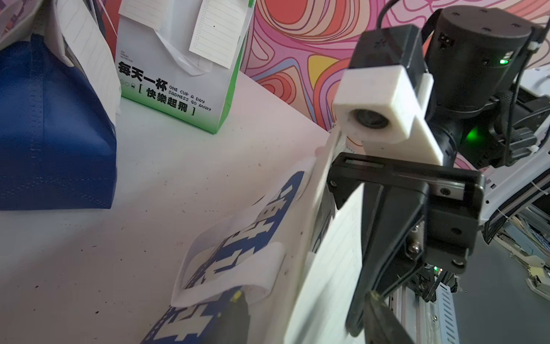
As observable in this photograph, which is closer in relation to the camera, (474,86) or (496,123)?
(474,86)

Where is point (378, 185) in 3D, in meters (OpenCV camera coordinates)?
(0.072, 0.009, 0.162)

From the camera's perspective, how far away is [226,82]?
1.561ft

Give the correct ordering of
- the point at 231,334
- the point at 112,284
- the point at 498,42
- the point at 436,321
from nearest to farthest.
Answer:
1. the point at 231,334
2. the point at 498,42
3. the point at 112,284
4. the point at 436,321

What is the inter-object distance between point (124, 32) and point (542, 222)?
1.518m

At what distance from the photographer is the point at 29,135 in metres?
0.255

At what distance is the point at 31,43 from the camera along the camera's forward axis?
0.782 feet

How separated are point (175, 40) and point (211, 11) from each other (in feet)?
0.258

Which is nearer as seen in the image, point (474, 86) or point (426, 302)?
point (474, 86)

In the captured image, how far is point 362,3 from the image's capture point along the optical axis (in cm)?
62.4

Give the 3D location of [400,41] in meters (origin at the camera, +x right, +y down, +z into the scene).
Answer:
(0.062, -0.060, 0.112)

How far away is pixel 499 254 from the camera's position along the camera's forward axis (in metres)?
0.649

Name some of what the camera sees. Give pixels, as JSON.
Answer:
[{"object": "white receipt", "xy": [328, 274]}, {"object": "blue-white bag", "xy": [187, 330]}]

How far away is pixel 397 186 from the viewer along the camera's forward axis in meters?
0.157

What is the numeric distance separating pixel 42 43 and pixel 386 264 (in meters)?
0.326

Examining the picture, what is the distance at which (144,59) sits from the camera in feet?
1.548

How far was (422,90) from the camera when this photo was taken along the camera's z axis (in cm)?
12.4

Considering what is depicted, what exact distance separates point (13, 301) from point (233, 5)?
45.2cm
